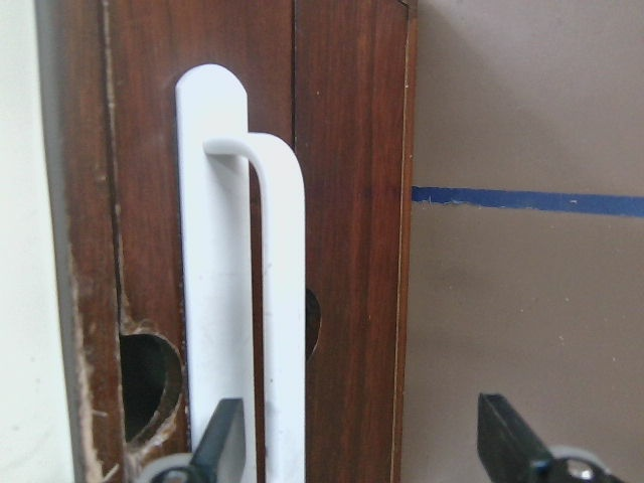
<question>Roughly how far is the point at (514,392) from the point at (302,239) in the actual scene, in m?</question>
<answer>Approximately 0.19 meters.</answer>
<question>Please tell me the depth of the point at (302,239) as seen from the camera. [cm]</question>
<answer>Somewhere near 14 centimeters.</answer>
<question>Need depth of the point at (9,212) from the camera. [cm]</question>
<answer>The point at (9,212) sits about 12 centimeters away.</answer>
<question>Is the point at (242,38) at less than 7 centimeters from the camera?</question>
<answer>no</answer>
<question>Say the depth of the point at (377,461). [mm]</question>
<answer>It's about 289 millimeters away.</answer>
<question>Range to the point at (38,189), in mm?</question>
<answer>Around 120 millimeters.</answer>
